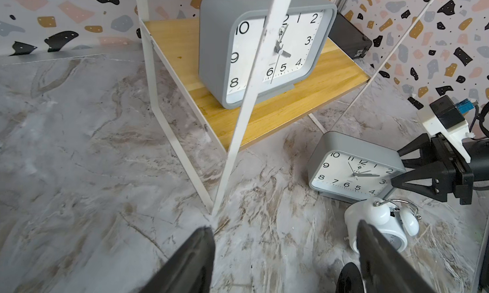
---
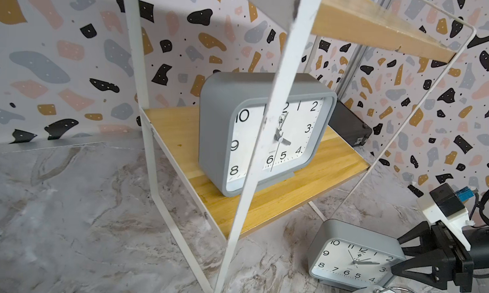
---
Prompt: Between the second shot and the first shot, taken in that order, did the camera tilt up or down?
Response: Down

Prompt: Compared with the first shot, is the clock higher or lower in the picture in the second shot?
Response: Lower

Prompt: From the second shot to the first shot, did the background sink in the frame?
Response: No

